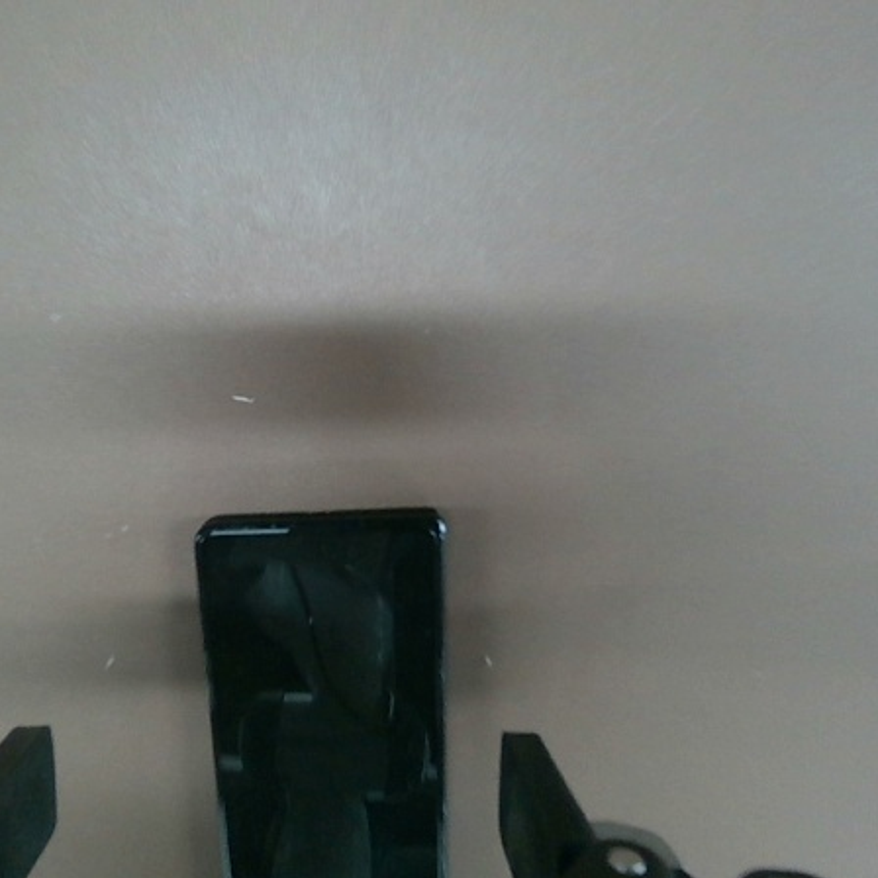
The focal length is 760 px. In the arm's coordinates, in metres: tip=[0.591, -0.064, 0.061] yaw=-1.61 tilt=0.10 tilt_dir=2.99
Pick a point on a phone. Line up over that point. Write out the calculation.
Phone: pixel (326, 728)
Spot straight below the gripper: (296, 643)
Offset right in the picture ≈ 0.009 m
Offset up in the picture ≈ -0.027 m
Picture right, in the arm's axes = (cos(yaw), sin(yaw)) = (cos(-1.61), sin(-1.61)) = (-0.039, -0.999)
Picture up, in the arm's axes = (-sin(yaw), cos(yaw)) = (0.999, -0.039)
Move = offset right × picture right + offset up × picture up = 0.009 × (-0.039, -0.999) + (-0.027) × (0.999, -0.039) = (-0.027, -0.008) m
New position = tip + move = (0.591, -0.064) + (-0.027, -0.008) = (0.564, -0.072) m
Distance to move = √((-0.027)² + (-0.008)²) = 0.028 m
Lined up before the move (within 0.02 m)? 0.028 ≥ 0.02, so no
